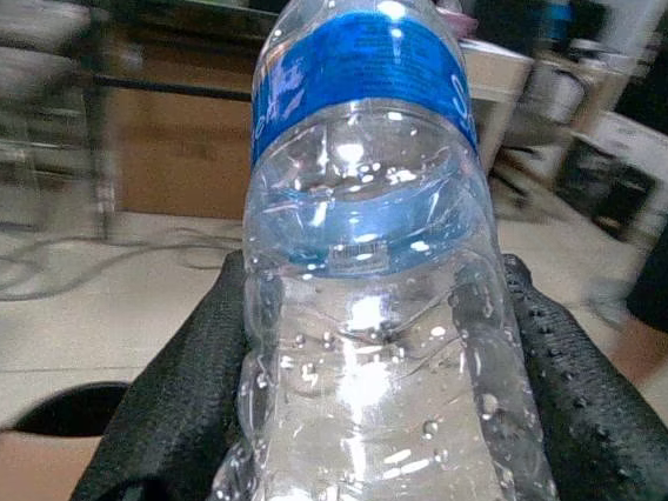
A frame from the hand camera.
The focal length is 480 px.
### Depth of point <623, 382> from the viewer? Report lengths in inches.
From the lens, point <623, 382> is about 2.5 inches away.

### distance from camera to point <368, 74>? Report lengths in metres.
Measured from the camera, point <368, 74> is 0.083 metres away.

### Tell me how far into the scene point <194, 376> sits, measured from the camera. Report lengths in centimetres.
Point <194, 376> appears at a camera distance of 6.2 centimetres.

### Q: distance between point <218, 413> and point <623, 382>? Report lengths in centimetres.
distance from point <218, 413> to point <623, 382> is roughly 5.3 centimetres

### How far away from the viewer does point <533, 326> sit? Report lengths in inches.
In this image, the depth of point <533, 326> is roughly 2.8 inches.

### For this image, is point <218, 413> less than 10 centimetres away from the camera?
Yes

